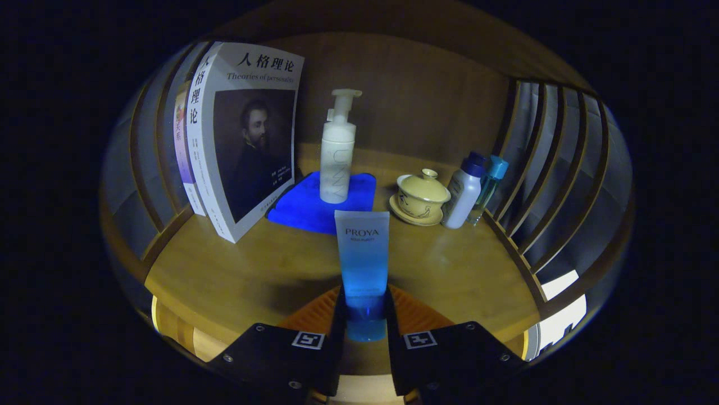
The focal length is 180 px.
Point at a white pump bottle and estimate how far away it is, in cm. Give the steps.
Pixel: (337, 154)
Opposite edges: (321, 143), (354, 148)
Size in pixels = sqrt((354 - 321)^2 + (148 - 143)^2) = 33 px
Real size ≈ 3.9 cm
Depth = focal length * real size / size in pixels = 180 * 3.9 / 33 = 21.3 cm
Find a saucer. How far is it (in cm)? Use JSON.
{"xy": [417, 220], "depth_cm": 24.6}
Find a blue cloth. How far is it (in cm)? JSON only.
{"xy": [306, 208], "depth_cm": 22.3}
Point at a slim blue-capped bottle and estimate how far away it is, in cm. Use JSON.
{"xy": [490, 188], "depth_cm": 24.7}
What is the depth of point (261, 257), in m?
0.172
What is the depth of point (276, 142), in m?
0.207
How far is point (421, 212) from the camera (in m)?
0.237
